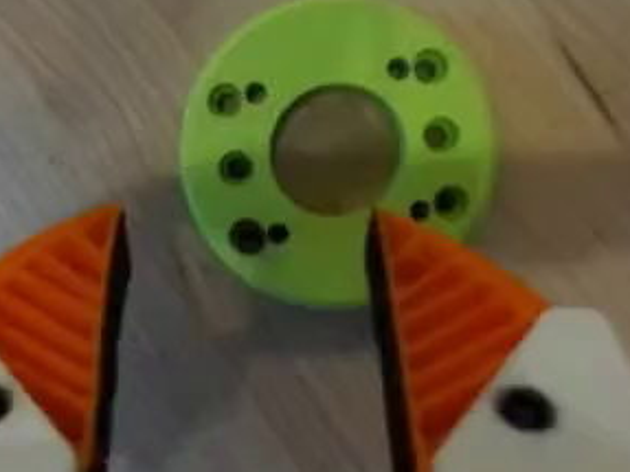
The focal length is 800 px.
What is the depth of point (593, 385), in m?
0.151
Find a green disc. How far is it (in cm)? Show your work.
Position in the image: (334, 51)
Opposite edges: (202, 230), (467, 57)
Size in pixels = √((467 − 202)² + (230 − 57)²) = 316 px
Actual size ≈ 8.7 cm
Distance from the camera = focal length × actual size / size in pixels = 800 × 8.7 / 316 = 22.0 cm
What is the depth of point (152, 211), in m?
0.245
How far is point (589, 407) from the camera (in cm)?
14.6
